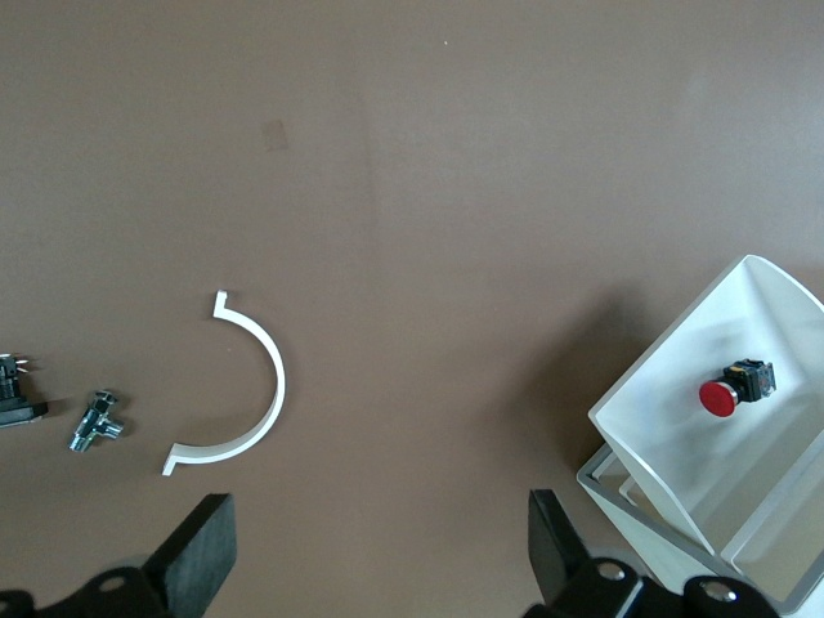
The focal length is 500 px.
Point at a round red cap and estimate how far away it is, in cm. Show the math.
Pixel: (719, 398)
Endpoints: (710, 411), (724, 383)
Span in pixels = √((724 - 710)² + (411 - 383)²) = 31 px
Physical span ≈ 3.3 cm
Distance = focal length × physical span / span in pixels = 500 × 3.3 / 31 = 53.2 cm
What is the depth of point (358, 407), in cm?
57.3
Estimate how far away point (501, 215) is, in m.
0.595
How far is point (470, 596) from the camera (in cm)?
65.5
